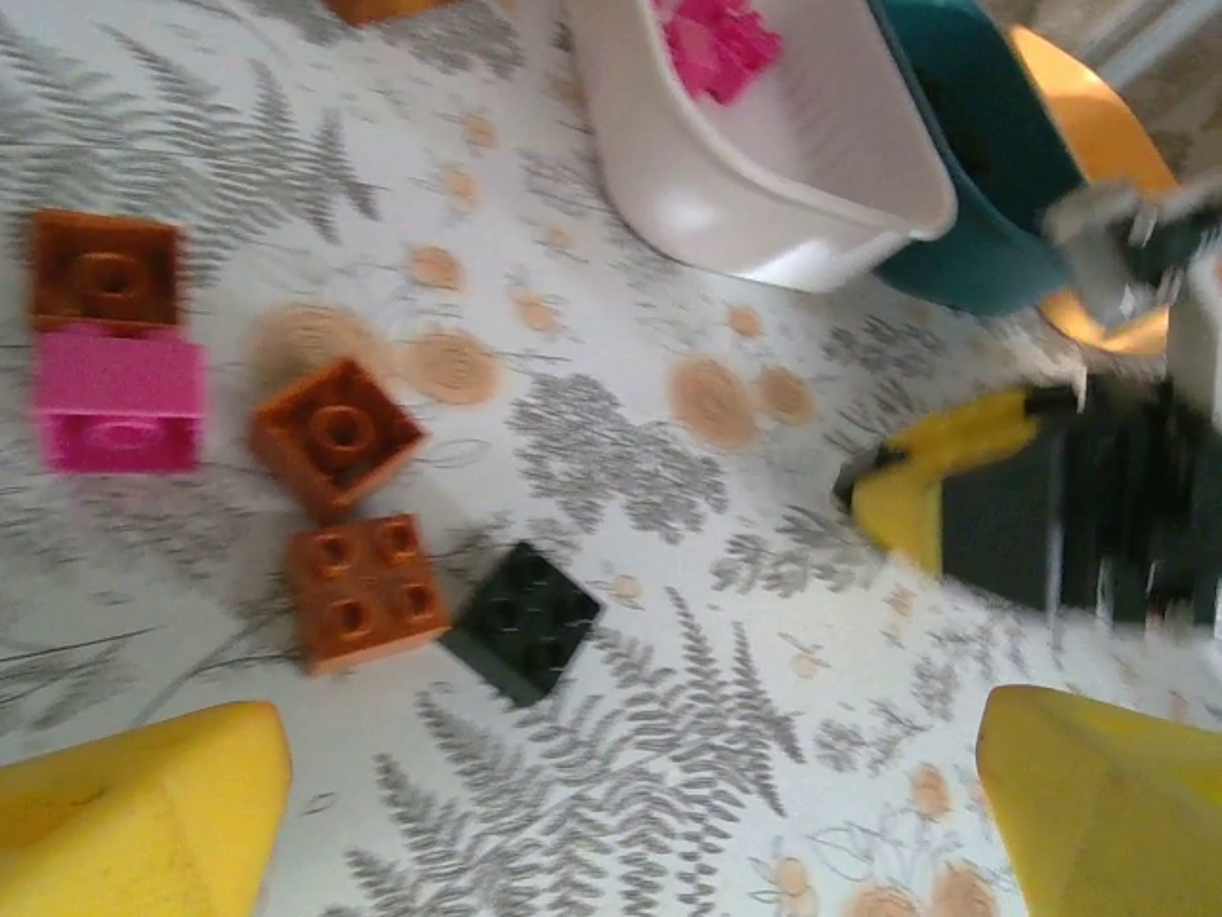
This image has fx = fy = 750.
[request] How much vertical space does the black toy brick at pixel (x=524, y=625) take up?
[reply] 2.3cm
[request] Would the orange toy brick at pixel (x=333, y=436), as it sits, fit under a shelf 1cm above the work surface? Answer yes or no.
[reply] no
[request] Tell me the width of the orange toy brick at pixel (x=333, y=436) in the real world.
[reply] 3.4cm
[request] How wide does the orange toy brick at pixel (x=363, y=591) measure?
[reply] 3.3cm
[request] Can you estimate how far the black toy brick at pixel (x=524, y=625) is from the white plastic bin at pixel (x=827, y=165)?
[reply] 31.6cm
